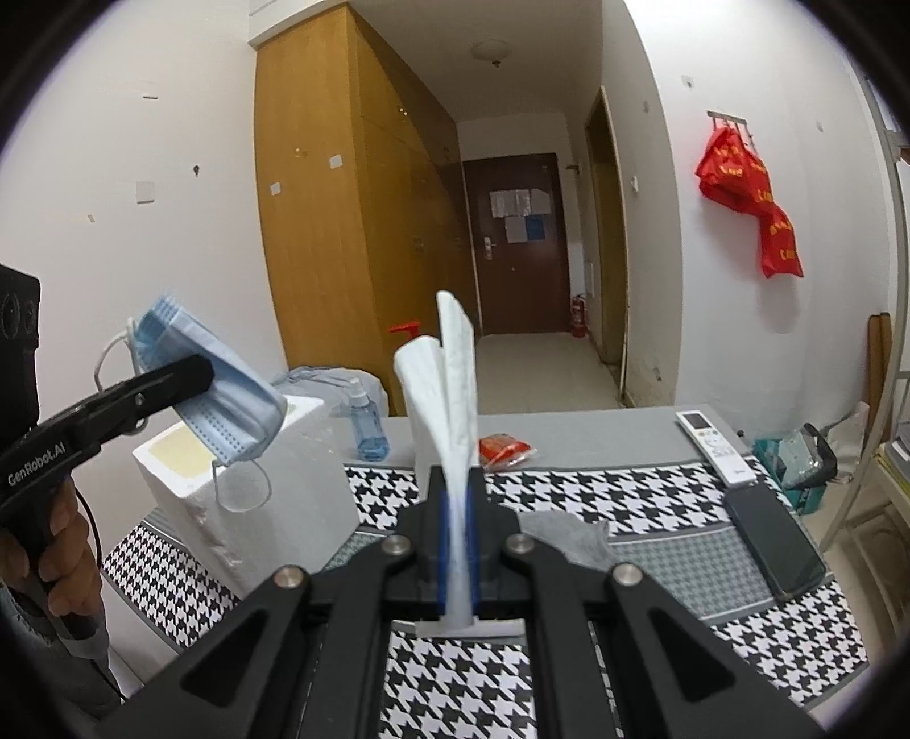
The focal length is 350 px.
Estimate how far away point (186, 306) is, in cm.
106.0
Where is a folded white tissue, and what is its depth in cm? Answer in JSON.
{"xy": [450, 387], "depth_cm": 12.9}
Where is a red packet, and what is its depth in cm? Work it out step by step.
Position in the image: (504, 449)
Endpoints: (503, 434), (511, 469)
Apparent span = sqrt((511 - 503)^2 + (469 - 434)^2) = 36 px
Actual span ≈ 4.9 cm
Depth = focal length * actual span / apparent span = 350 * 4.9 / 36 = 47.6 cm
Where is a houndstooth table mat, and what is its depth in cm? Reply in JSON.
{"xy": [685, 573], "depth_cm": 24.0}
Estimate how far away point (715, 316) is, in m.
1.062
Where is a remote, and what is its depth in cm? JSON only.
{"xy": [714, 447], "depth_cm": 37.4}
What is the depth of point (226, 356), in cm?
13.6
